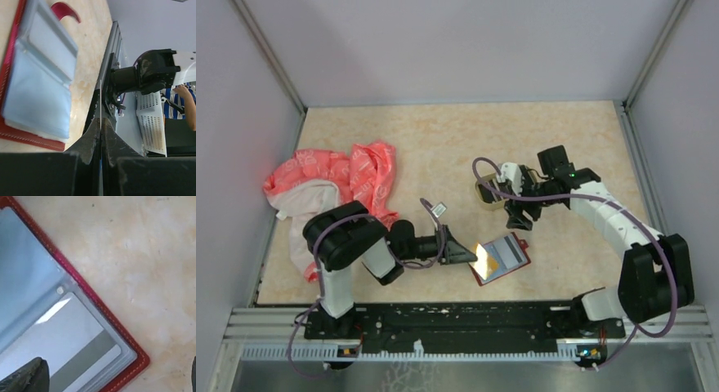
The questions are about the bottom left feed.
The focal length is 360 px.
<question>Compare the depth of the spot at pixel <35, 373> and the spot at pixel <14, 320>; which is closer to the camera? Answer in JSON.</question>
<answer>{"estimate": "spot at pixel <35, 373>"}</answer>
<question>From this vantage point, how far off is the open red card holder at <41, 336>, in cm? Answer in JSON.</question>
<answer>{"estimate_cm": 24.5}</answer>
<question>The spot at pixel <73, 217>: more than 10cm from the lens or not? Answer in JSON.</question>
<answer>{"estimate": true}</answer>
